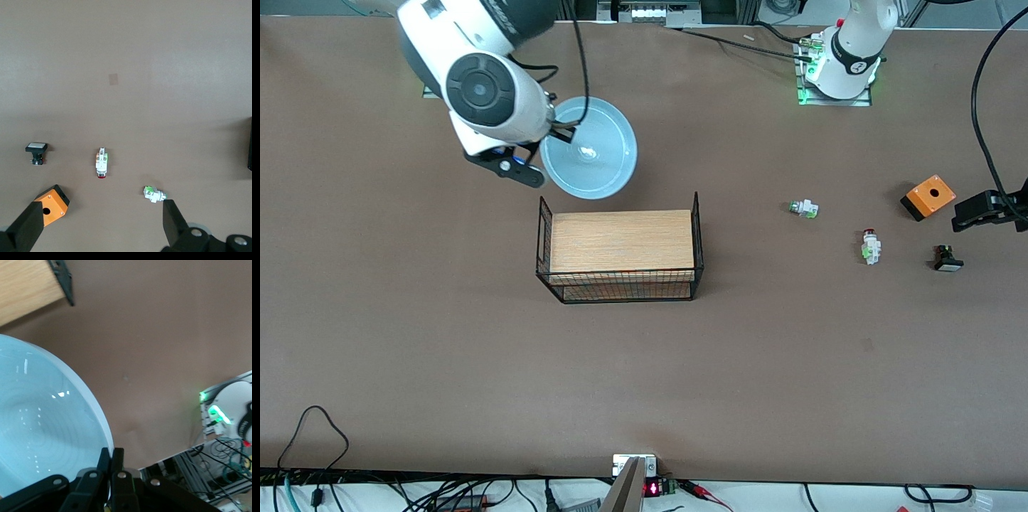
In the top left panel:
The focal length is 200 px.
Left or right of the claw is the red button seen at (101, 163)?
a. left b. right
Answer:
a
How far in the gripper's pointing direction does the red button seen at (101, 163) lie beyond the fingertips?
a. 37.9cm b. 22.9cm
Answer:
a
